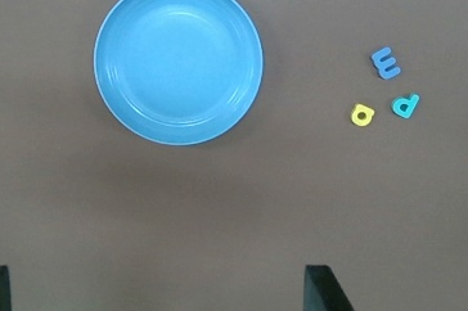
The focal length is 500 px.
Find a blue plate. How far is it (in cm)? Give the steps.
Location: (179, 62)
Edge pixels: (93, 62), (262, 62)
Apparent size = 262 - 93 = 169 px
Physical size ≈ 19.9 cm
Distance from the camera = focal length × physical size / apparent size = 500 × 19.9 / 169 = 58.9 cm
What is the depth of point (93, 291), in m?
0.669
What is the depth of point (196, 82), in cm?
60.4
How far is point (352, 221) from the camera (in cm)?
64.2
